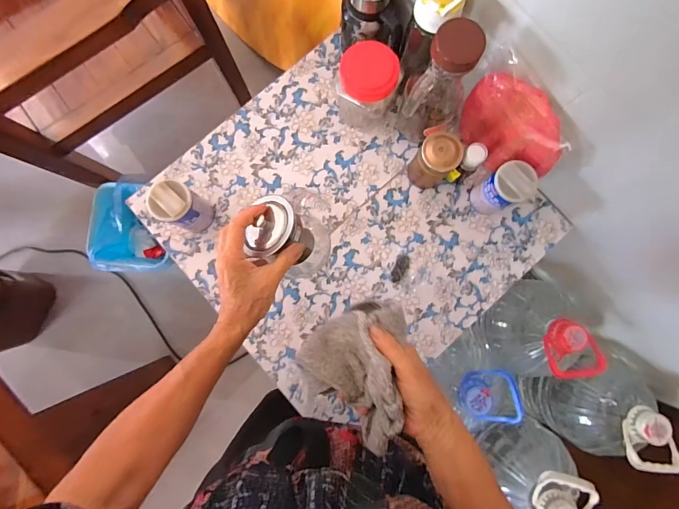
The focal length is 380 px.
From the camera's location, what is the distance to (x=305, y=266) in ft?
2.226

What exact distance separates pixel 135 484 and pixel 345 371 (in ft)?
0.678

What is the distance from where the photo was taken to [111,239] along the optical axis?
103.9 cm

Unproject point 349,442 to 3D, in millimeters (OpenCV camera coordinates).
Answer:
(12, 213, 436)

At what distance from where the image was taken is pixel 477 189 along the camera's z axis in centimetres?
68.7

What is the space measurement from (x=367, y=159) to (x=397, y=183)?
7.2 cm

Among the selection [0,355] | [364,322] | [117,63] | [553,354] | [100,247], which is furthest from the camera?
[0,355]

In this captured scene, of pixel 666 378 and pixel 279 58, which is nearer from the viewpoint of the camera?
pixel 666 378

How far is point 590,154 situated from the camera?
1.756 feet

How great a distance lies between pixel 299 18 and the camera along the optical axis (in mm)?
839

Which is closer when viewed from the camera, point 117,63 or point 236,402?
point 117,63

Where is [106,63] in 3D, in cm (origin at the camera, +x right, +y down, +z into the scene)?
(-53.4, -43.8, 84.2)

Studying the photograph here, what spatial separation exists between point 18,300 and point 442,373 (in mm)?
1195

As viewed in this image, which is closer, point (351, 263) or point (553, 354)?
point (351, 263)

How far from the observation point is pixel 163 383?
36.1cm

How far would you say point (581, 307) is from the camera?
89.2 centimetres

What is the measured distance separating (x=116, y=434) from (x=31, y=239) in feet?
4.032

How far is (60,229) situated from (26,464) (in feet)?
3.183

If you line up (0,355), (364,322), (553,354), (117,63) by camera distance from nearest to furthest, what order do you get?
(364,322) < (553,354) < (117,63) < (0,355)

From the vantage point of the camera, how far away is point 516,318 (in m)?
0.887

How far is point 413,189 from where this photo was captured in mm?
691

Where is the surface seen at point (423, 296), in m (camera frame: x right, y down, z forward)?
(0.151, 0.074, 0.680)
